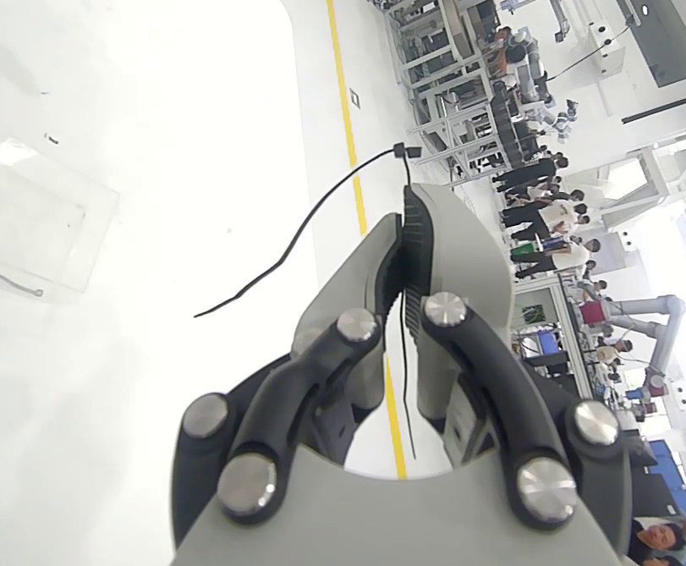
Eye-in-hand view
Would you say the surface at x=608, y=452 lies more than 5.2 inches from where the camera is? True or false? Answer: False.
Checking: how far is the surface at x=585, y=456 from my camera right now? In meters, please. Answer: Roughly 0.067 meters from the viewpoint.
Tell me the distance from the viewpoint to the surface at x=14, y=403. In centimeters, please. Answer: I'd estimate 31.8 centimeters.
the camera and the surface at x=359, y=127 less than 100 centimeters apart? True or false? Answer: False.
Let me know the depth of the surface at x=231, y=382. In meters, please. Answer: It's roughly 0.496 meters from the lens.
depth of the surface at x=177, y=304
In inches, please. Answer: That's 17.8 inches.
